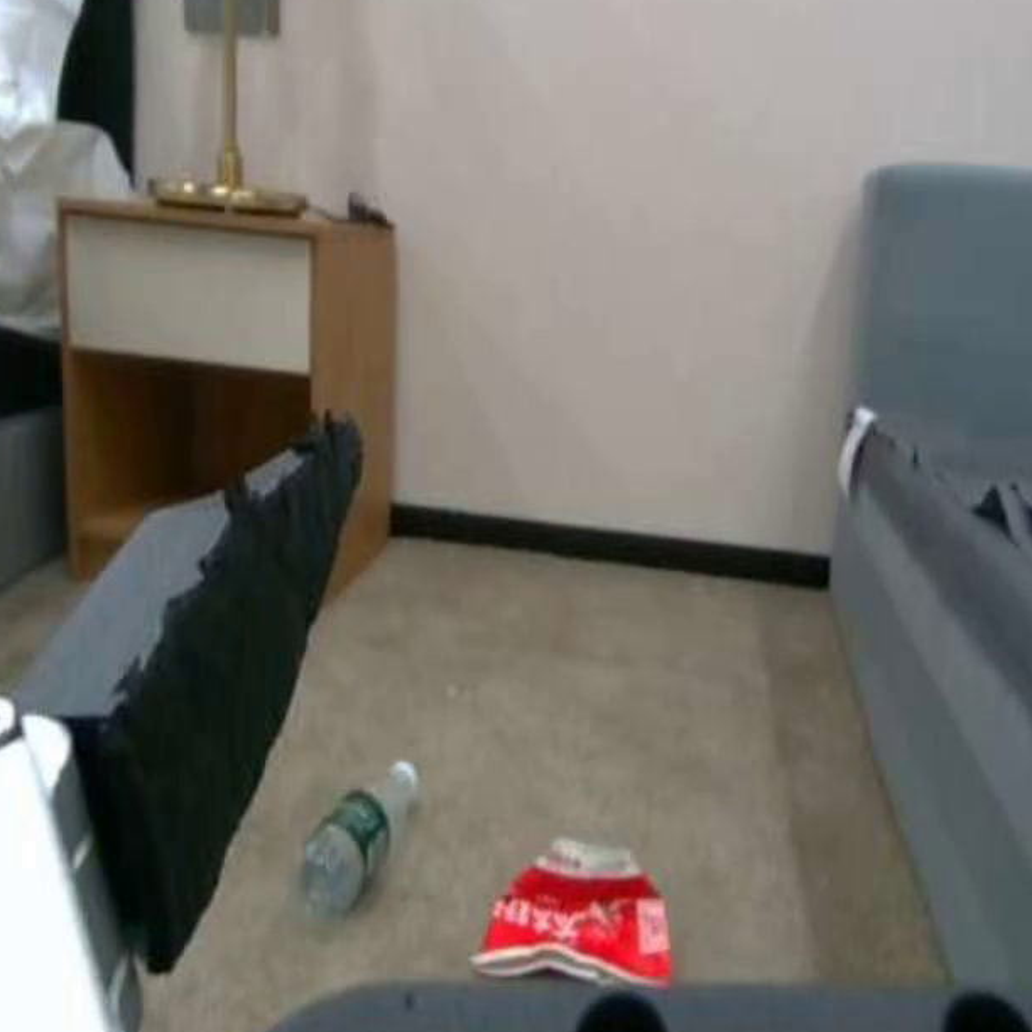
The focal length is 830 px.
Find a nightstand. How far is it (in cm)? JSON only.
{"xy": [217, 328], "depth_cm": 120.4}
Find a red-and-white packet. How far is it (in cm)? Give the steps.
Pixel: (581, 916)
Edge pixels: (493, 905), (665, 916)
Size in the image = √((665 - 493)² + (916 - 905)²) = 172 px
Physical size ≈ 15.4 cm
Depth = focal length · physical size / size in the image = 830 · 15.4 / 172 = 74.3 cm
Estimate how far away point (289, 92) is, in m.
1.50
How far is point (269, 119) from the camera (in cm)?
150.2
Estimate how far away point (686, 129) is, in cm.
145.0
